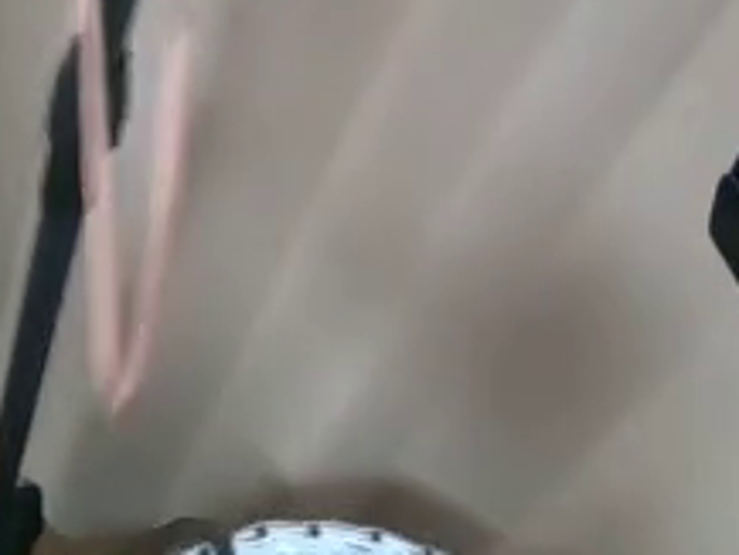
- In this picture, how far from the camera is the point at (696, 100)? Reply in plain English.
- The camera sees the point at (696, 100) at a depth of 69.4 cm.
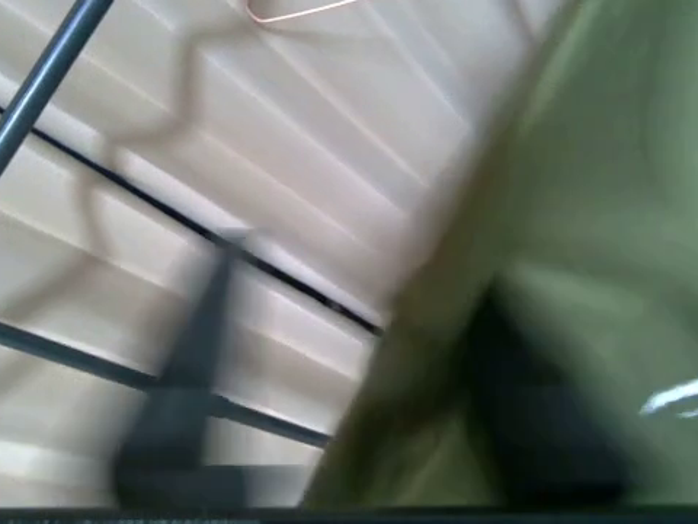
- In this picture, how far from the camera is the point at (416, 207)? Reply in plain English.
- The camera sees the point at (416, 207) at a depth of 92.5 cm.
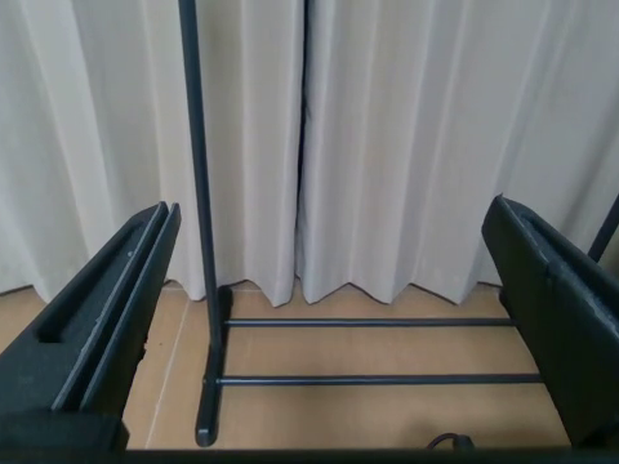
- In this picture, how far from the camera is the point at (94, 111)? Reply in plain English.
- The camera sees the point at (94, 111) at a depth of 76.1 cm.
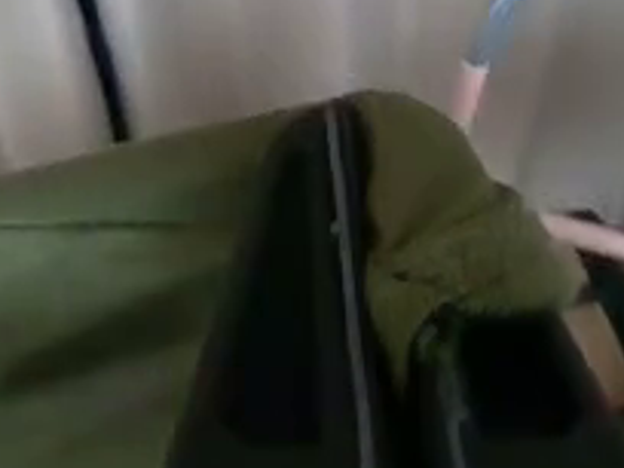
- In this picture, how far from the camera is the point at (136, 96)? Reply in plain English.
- The camera sees the point at (136, 96) at a depth of 89.9 cm.
